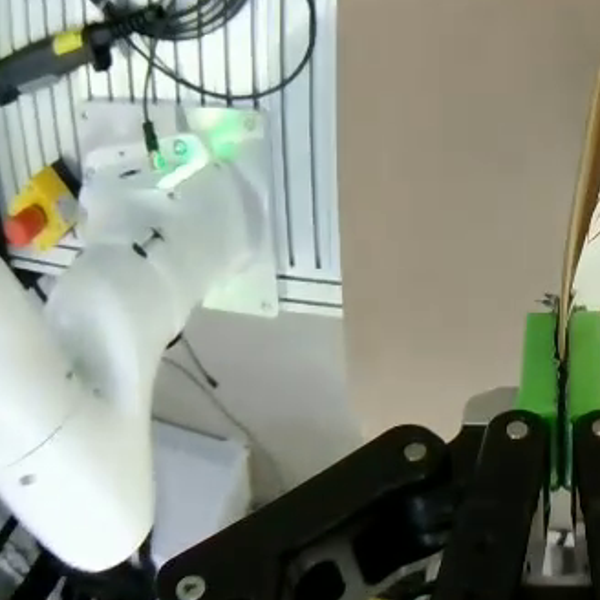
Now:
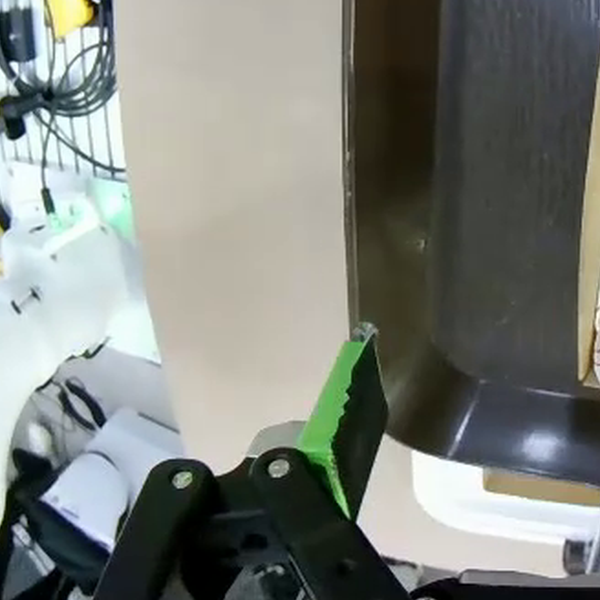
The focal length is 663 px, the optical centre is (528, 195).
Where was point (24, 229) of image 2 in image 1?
[110, 177]
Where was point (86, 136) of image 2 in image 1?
[195, 62]
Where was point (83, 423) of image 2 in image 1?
hidden
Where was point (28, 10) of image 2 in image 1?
out of view
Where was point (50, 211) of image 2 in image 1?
[152, 148]
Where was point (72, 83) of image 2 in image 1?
[184, 2]
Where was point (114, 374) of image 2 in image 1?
hidden
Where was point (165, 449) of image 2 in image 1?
[170, 447]
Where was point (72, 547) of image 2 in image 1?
hidden
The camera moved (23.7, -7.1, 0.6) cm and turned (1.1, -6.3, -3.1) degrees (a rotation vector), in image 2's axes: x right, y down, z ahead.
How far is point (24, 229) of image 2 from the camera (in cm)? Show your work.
Match in image 1: (110, 177)
Lens distortion: too large to triangulate
Depth by eye ≈ 62.2 cm
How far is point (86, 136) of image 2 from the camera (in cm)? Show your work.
Match in image 1: (195, 62)
Lens distortion: too large to triangulate
Depth by eye ≈ 62.6 cm
